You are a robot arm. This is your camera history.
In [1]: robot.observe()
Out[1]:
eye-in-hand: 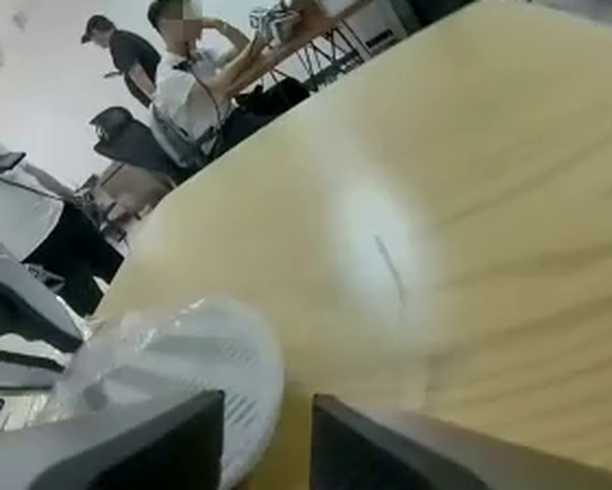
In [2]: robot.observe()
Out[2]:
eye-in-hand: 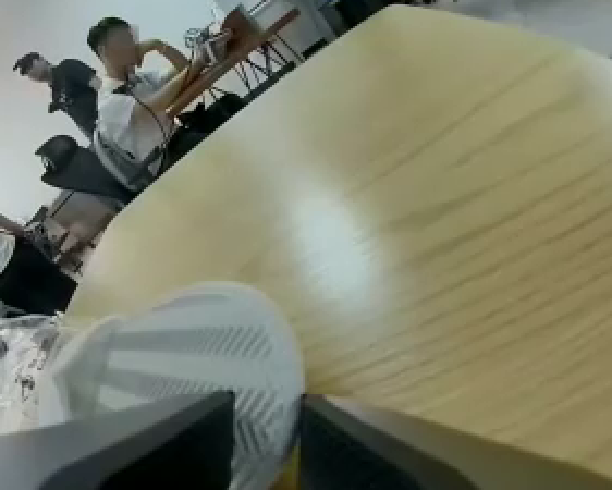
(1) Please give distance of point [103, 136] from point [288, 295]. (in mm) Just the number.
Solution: 1790
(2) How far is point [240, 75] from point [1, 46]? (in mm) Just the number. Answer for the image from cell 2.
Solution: 2861
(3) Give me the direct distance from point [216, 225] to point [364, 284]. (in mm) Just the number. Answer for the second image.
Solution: 173
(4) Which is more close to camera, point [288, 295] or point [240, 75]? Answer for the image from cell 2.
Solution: point [288, 295]
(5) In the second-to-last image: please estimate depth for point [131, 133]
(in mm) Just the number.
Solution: 1649
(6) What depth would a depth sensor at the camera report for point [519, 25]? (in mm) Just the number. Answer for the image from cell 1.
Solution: 247
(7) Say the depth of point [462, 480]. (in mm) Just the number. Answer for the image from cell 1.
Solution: 73
